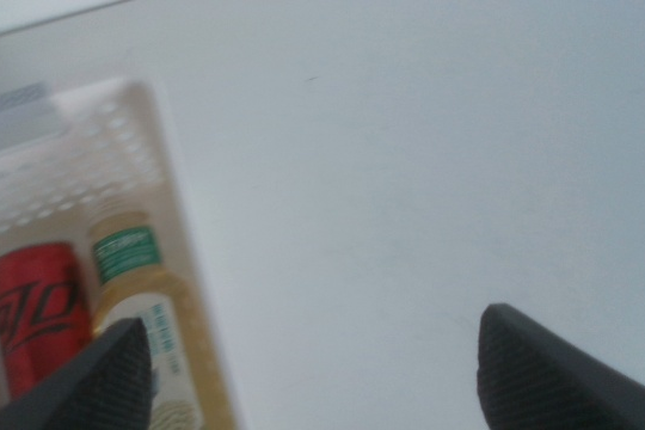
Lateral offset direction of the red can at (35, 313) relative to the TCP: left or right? It's left for the red can at (35, 313).
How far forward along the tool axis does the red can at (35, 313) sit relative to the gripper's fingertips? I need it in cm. Something like 19 centimeters.
